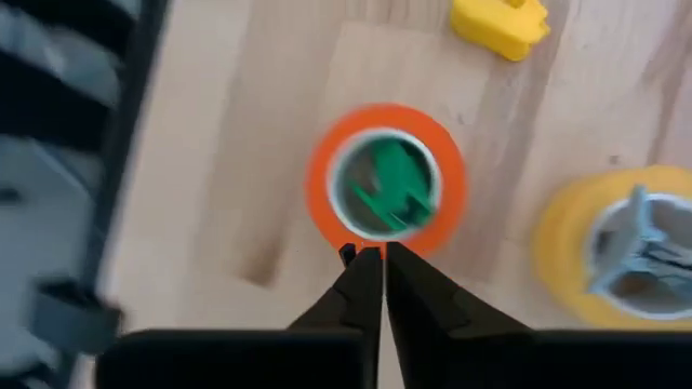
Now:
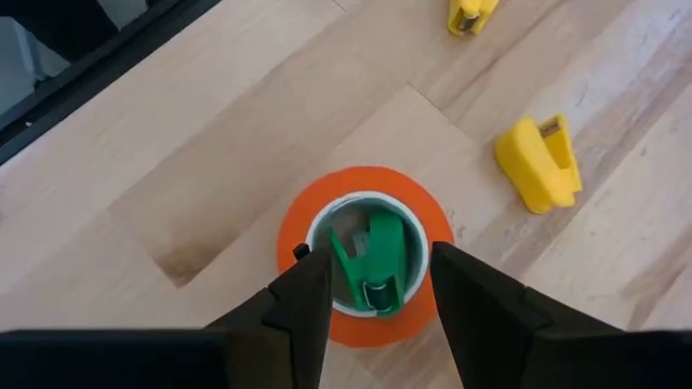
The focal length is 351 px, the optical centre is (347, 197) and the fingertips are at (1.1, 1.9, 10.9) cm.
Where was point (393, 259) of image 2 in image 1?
[402, 182]
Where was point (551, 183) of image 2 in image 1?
[514, 26]
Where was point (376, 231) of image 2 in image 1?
[383, 162]
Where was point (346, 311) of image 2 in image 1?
[390, 237]
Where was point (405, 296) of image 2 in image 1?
[433, 200]
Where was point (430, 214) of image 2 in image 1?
[421, 125]
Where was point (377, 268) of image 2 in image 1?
[395, 195]
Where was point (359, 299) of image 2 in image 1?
[394, 224]
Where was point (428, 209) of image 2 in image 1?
[417, 122]
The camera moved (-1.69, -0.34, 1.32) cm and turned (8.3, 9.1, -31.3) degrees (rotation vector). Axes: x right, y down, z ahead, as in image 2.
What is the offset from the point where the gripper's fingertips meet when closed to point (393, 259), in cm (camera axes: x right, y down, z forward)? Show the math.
Same point in image 1: (402, 182)
Lens distortion: small
Without the rotation = (402, 182) rotated by (-8.3, -9.1, 31.3) degrees = (335, 246)
Disparity in x = 335 - 393 = -58 px
Pixels from centre = 335 - 347 = -12 px
Depth = (focal length * move right - pixels from centre * move ahead) / disparity = (351 * (-1.69) - (-12) * 1.32) / (-58) = (-593.19 - (-15.84)) / (-58) = -577.35 / (-58) = 10.0 cm
Right of the camera = (x - centre x) * depth / focal length = (393 - 347) * 10.0 / 351 = 1.3 cm
Down from the camera = (y - centre y) * depth / focal length = (259 - 197) * 10.0 / 351 = 1.8 cm
From the fingertips = (right, down, depth) - fingertips = (1.3, 1.8, 10.0) - (1.1, 1.9, 10.9) = (0.2, -0.1, -0.9) cm
Is that point where the fingertips would close? yes
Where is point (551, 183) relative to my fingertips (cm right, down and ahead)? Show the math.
Same point in image 1: (514, 26)
Lens distortion: small
Without the rotation = (514, 26) rotated by (-8.3, -9.1, 31.3) degrees = (491, 176)
Disparity in x = 491 - 551 = -60 px
Pixels from centre = 491 - 347 = 144 px
Depth = (focal length * move right - pixels from centre * move ahead) / disparity = (351 * (-1.69) - 144 * 1.32) / (-60) = (-593.19 - 190.08) / (-60) = -783.27 / (-60) = 13.1 cm
Right of the camera = (x - centre x) * depth / focal length = (551 - 347) * 13.1 / 351 = 7.6 cm
Down from the camera = (y - centre y) * depth / focal length = (183 - 197) * 13.1 / 351 = -0.5 cm
From the fingertips = (right, down, depth) - fingertips = (7.6, -0.5, 13.1) - (1.1, 1.9, 10.9) = (6.5, -2.4, 2.2) cm
Is that point where the fingertips would close? no
